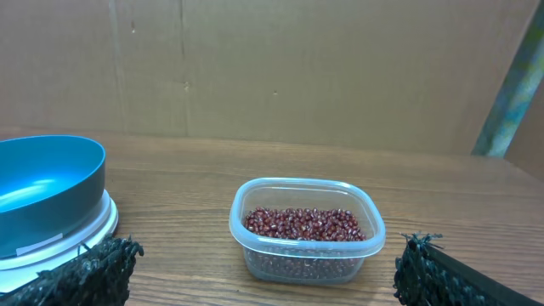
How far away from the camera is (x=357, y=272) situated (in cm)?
28.4

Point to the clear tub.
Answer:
[234,223]

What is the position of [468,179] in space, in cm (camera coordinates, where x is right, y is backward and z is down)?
(38.3, -52.5, 5.4)

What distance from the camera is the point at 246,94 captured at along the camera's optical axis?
1.943 feet

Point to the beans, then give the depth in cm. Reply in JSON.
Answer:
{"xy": [303, 223], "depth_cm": 31.4}

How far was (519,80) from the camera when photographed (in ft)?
1.877

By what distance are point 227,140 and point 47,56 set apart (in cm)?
40.8

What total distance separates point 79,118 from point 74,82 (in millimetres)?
81

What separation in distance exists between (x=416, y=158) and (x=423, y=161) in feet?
0.050

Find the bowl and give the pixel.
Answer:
(42, 191)

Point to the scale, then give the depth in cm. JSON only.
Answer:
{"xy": [69, 242], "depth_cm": 28.1}

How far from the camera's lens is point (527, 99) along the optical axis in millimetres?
588

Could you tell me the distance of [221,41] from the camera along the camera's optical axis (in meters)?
0.548

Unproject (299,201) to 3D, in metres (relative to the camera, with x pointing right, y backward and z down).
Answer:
(0.038, -0.353, 0.063)

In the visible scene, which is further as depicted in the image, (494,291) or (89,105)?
(89,105)

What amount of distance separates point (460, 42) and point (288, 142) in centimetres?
39.9

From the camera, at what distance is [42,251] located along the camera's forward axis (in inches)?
10.32

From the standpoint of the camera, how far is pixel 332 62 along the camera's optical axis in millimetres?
562

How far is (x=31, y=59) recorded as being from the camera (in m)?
0.567

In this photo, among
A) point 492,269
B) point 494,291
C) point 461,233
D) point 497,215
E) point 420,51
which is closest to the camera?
point 494,291

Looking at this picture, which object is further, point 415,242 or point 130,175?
point 130,175
